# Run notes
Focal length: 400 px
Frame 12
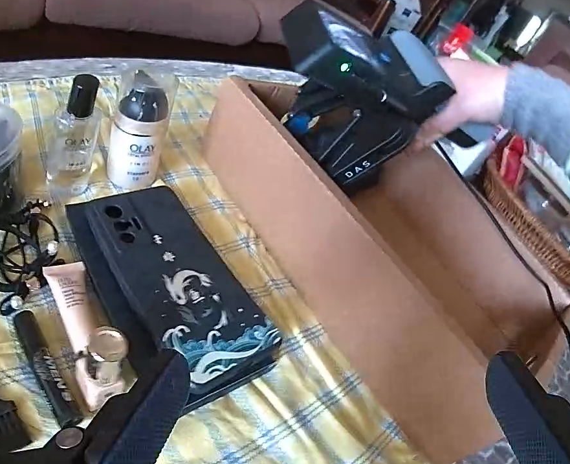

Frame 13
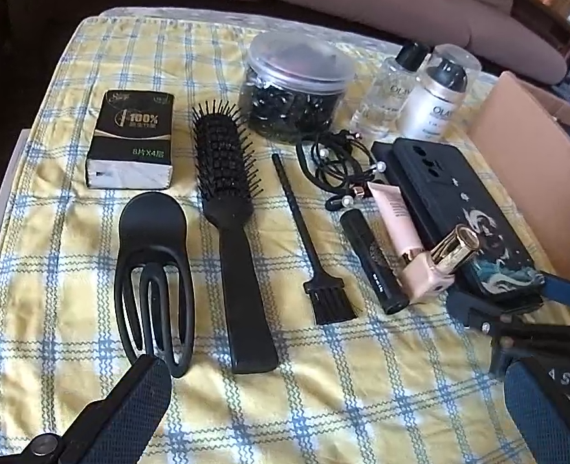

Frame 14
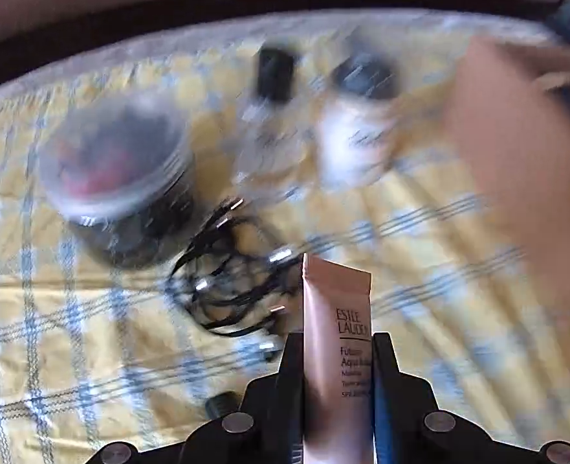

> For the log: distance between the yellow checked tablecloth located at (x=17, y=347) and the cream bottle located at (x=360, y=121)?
22.9 centimeters
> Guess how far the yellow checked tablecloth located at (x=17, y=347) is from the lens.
17.7 centimeters
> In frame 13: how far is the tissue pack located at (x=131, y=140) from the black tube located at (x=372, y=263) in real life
16.4 centimeters
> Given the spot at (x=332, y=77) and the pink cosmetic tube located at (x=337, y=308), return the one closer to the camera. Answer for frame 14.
the pink cosmetic tube located at (x=337, y=308)
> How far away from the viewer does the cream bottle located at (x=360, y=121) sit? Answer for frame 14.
21.3 centimeters
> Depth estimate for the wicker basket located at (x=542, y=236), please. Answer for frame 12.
53.4 centimeters
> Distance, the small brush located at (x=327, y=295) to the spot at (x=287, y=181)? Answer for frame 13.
8.9 centimeters
